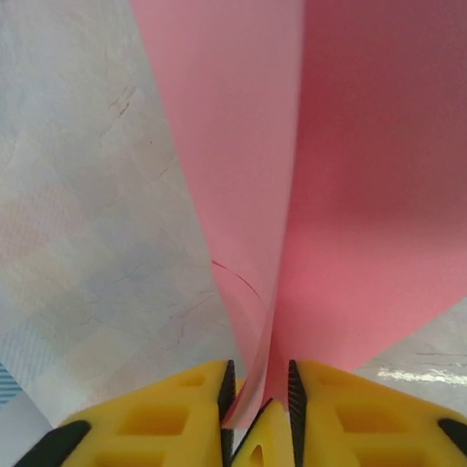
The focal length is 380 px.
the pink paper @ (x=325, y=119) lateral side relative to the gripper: right
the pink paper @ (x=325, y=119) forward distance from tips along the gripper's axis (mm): 38
